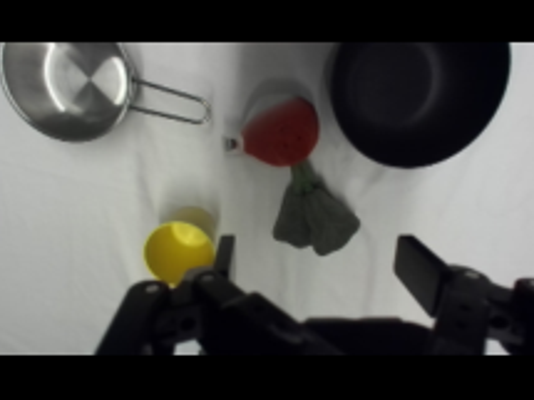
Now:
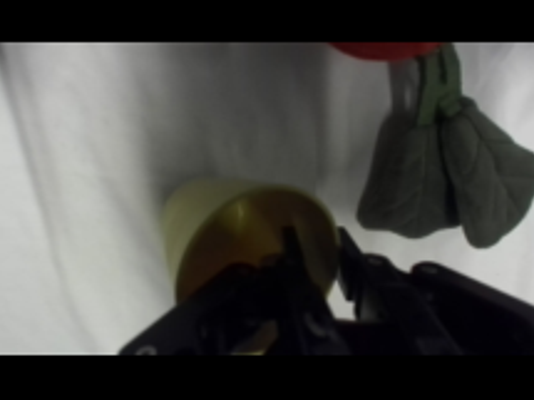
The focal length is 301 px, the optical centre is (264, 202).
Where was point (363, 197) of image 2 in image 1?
[275, 223]
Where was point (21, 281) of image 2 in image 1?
[98, 244]
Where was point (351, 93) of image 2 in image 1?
[270, 172]
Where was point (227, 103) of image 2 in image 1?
[209, 171]
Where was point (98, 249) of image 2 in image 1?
[138, 232]
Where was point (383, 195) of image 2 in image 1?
[282, 224]
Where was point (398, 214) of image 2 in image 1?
[288, 235]
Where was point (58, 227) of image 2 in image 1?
[122, 219]
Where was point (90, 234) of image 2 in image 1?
[136, 225]
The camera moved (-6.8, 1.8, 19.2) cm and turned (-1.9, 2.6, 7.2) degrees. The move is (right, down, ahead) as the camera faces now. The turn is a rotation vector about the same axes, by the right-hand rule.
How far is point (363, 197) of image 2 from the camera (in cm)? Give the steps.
Same point in image 1: (275, 223)
Lens distortion: small
With the camera's turn undone = (275, 223) rotated by (1.9, -2.6, -7.2) degrees = (263, 212)
Shift in x = 263 - 363 = -100 px
Pixels from centre = 263 - 264 = -1 px
Depth = (focal length * move right - pixels from centre * move ahead) / shift = (301 * (-6.8) - (-1) * 19.2) / (-100) = (-2046.8 - (-19.2)) / (-100) = -2027.6 / (-100) = 20.3 cm
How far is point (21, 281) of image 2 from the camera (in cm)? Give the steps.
Same point in image 1: (98, 244)
Lens distortion: small
With the camera's turn undone = (98, 244) rotated by (1.9, -2.6, -7.2) degrees = (87, 257)
Shift in x = 87 - 21 = 66 px
Pixels from centre = 87 - 264 = -177 px
Depth = (focal length * move right - pixels from centre * move ahead) / shift = (301 * (-6.8) - (-177) * 19.2) / 66 = (-2046.8 - (-3398.4)) / 66 = 1351.6 / 66 = 20.5 cm
